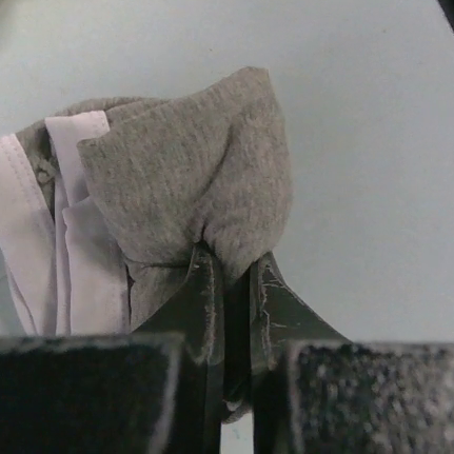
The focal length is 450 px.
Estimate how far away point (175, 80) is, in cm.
17.6
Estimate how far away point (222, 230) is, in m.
0.13
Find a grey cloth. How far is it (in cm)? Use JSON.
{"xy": [186, 166], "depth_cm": 13.4}
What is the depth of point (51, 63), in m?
0.17
